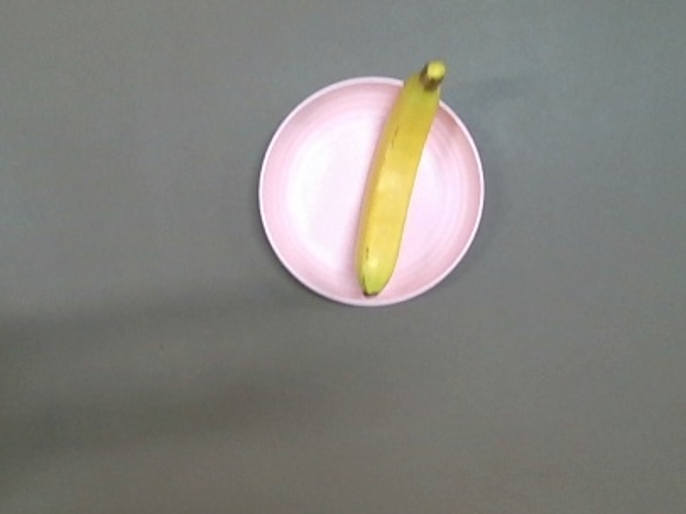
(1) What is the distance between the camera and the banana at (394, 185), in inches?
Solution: 21.9
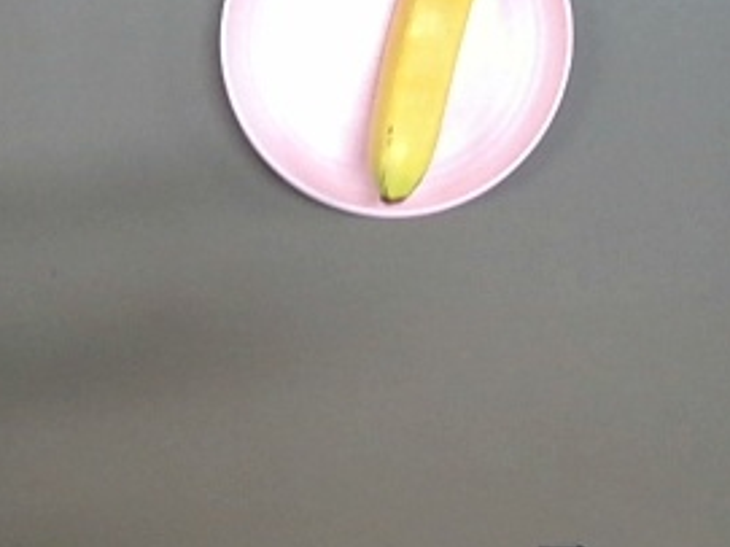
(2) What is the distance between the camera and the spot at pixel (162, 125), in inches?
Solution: 23.4
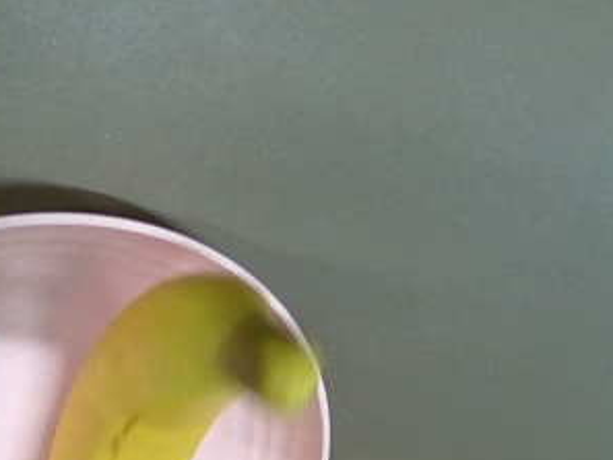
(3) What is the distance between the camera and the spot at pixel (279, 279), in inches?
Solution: 10.5
